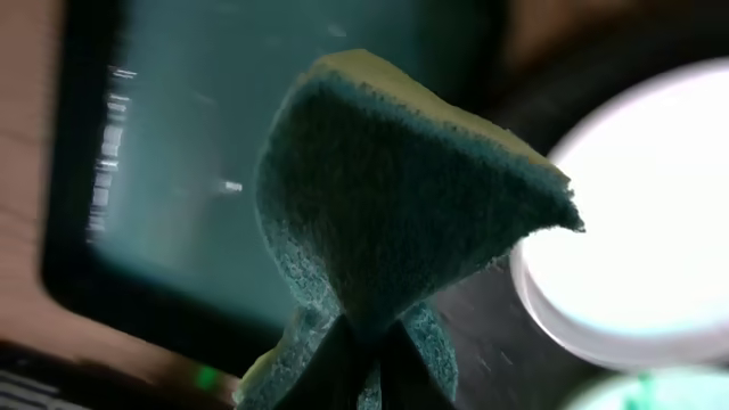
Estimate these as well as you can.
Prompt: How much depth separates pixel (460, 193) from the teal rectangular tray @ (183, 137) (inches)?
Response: The difference in camera distance, the teal rectangular tray @ (183, 137) minus pixel (460, 193), is 5.6 inches.

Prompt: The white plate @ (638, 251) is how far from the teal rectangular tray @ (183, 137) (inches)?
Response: In the real scene, the teal rectangular tray @ (183, 137) and the white plate @ (638, 251) are separated by 11.0 inches, point to point.

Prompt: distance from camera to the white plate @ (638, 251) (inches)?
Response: The photo places the white plate @ (638, 251) at a depth of 8.7 inches.

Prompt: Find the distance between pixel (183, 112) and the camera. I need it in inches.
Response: The estimated depth of pixel (183, 112) from the camera is 8.3 inches.

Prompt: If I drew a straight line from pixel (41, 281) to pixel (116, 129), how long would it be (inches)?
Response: The estimated distance from pixel (116, 129) to pixel (41, 281) is 4.1 inches.

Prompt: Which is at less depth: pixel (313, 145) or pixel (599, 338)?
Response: In the depth comparison of pixel (313, 145) and pixel (599, 338), the closer one is pixel (313, 145).

